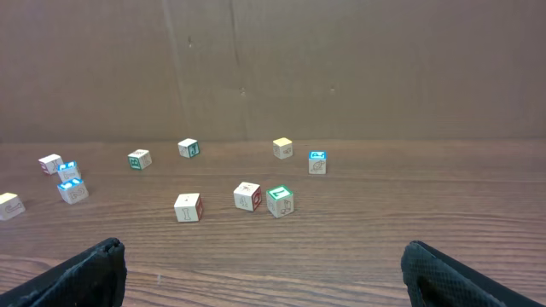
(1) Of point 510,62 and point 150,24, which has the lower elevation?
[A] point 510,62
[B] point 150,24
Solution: A
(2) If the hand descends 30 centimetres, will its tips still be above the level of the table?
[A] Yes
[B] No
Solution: B
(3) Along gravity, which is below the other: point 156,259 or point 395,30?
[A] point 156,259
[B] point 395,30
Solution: A
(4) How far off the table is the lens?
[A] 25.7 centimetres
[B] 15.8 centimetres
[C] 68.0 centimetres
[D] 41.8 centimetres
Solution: A
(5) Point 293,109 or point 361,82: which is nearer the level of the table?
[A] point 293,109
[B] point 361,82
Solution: A
